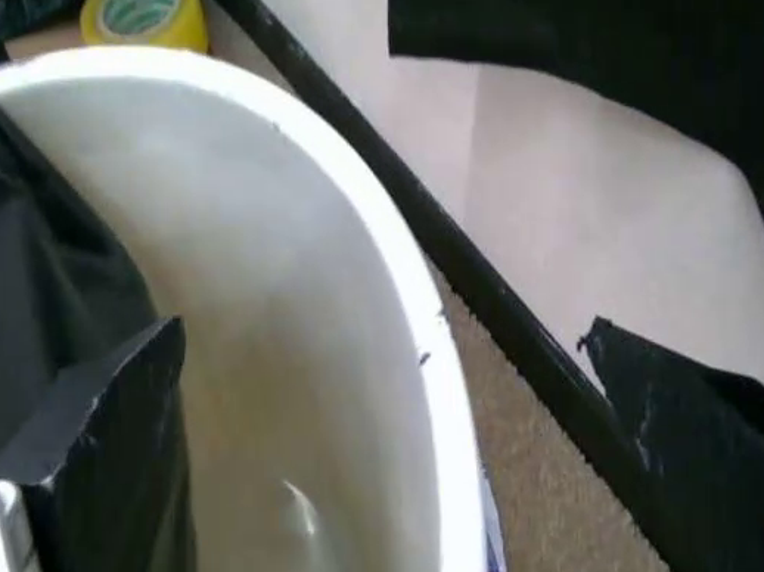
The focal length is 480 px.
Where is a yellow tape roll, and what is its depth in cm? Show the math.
Location: (142, 5)
Edge pixels: (86, 0), (200, 9)
Size in pixels = sqrt((200 - 86)^2 + (9 - 0)^2) = 114 px
True size: about 12.1 cm
Depth = focal length * true size / size in pixels = 480 * 12.1 / 114 = 50.9 cm
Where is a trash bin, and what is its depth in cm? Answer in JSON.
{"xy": [300, 255], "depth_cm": 17.1}
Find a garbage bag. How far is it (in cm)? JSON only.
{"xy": [8, 300], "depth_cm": 15.3}
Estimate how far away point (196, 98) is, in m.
0.16
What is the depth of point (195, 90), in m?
0.16
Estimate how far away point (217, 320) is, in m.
0.21
